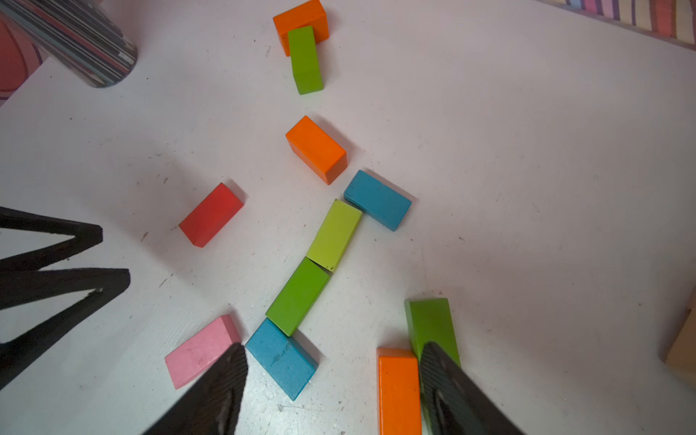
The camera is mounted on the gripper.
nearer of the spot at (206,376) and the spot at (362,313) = spot at (206,376)
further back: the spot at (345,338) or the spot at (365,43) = spot at (365,43)
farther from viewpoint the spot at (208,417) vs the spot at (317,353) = spot at (317,353)
